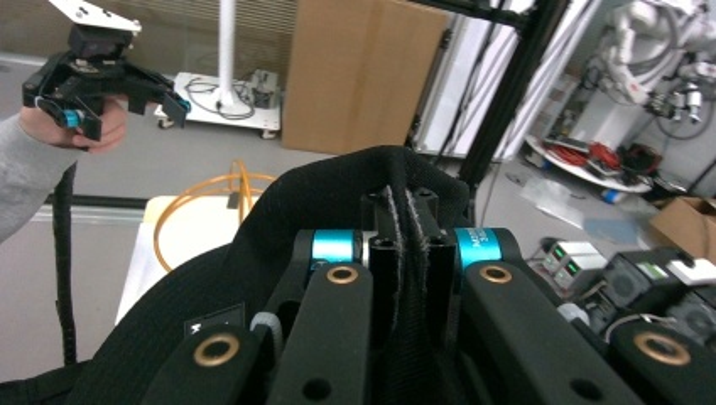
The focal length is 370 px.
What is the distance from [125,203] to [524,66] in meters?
1.607

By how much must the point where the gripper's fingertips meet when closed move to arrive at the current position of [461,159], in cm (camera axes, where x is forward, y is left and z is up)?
(226.7, -66.5, 28.3)

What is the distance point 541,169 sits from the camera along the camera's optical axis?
2.800 m

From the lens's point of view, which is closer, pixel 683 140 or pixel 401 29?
pixel 401 29

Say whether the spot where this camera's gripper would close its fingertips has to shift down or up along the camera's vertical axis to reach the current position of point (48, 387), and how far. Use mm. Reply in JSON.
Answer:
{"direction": "down", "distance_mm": 261}

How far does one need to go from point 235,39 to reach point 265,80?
305 mm

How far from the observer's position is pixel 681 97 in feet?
7.754

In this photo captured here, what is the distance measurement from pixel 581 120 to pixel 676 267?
180.8cm

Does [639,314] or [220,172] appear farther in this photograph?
[220,172]

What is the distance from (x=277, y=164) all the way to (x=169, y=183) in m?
0.548

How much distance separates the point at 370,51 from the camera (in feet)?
6.226

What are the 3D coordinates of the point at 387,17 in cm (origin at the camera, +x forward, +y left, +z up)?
(180.7, -14.7, 91.2)

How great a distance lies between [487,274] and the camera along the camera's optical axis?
6.8cm

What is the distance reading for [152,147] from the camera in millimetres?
1844

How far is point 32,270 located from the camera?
118.3 centimetres

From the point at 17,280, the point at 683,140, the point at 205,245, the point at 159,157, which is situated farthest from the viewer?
the point at 683,140

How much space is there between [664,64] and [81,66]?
124.73 inches

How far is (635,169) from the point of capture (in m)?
2.739

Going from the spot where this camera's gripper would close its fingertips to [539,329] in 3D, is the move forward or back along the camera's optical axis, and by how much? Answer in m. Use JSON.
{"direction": "back", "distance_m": 0.058}

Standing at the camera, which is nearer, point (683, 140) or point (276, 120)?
point (276, 120)

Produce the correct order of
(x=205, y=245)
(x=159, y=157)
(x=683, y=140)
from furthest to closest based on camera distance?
(x=683, y=140)
(x=159, y=157)
(x=205, y=245)

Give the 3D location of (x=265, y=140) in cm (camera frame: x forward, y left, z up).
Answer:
(214.9, 53.7, 35.8)

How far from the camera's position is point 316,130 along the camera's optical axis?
2.125 metres

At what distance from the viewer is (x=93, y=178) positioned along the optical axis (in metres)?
1.577

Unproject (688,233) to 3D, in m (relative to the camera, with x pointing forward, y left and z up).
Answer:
(2.084, -1.889, -0.182)

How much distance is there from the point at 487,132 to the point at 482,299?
152.9 centimetres

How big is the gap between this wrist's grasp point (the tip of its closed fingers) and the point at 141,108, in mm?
430
